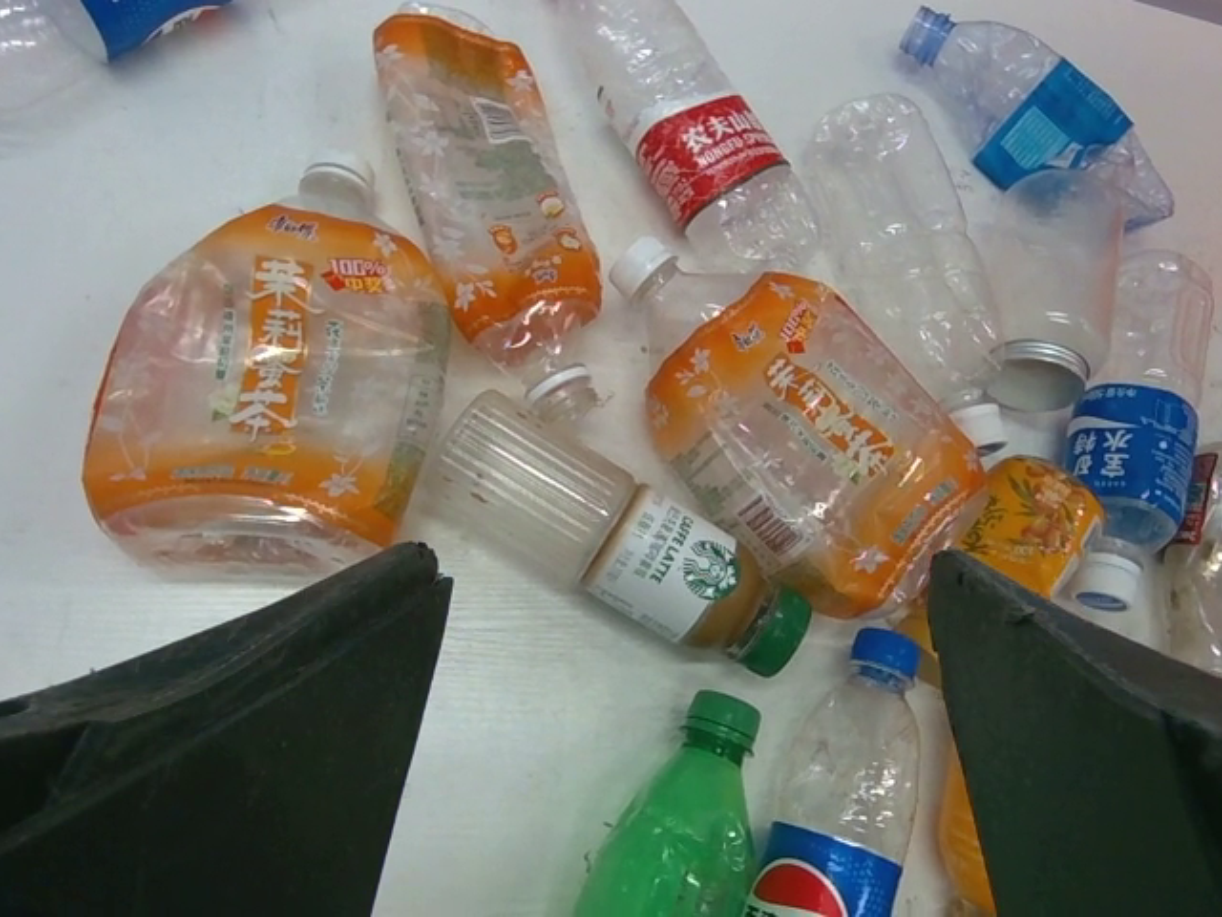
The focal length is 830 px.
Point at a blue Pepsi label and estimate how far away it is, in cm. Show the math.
Location: (1066, 125)
Endpoints: (1009, 187), (1101, 87)
Size in pixels = √((1101 − 1009)² + (187 − 87)²) = 136 px
Physical size ≈ 8.6 cm
Depth = focal length × physical size ÷ size in pixels = 830 × 8.6 ÷ 136 = 52.5 cm
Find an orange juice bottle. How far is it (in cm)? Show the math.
Location: (497, 211)
Endpoints: (425, 234), (567, 184)
Size in pixels = √((567 − 425)² + (234 − 184)²) = 151 px
Physical size ≈ 7.2 cm
Depth = focal length × physical size ÷ size in pixels = 830 × 7.2 ÷ 151 = 39.6 cm
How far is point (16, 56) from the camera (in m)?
0.349
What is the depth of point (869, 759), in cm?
34.7
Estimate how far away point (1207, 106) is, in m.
0.626
